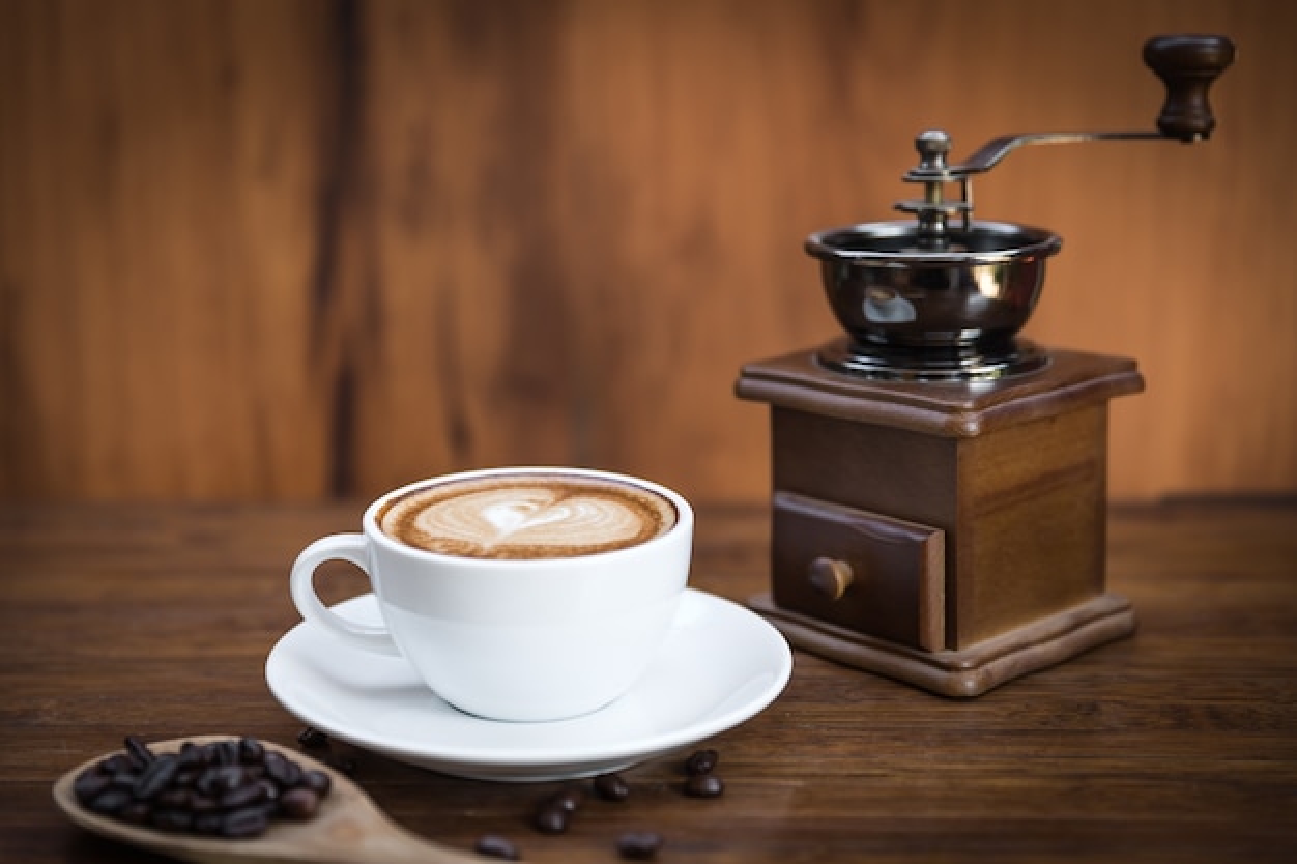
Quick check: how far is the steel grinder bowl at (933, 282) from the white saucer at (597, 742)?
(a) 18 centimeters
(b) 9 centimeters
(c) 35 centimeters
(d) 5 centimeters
a
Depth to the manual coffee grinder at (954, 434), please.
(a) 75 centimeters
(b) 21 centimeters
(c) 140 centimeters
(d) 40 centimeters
a
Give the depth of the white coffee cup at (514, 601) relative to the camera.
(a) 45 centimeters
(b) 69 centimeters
b
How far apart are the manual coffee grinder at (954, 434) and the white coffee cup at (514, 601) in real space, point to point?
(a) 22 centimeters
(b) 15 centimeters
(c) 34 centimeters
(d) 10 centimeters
b
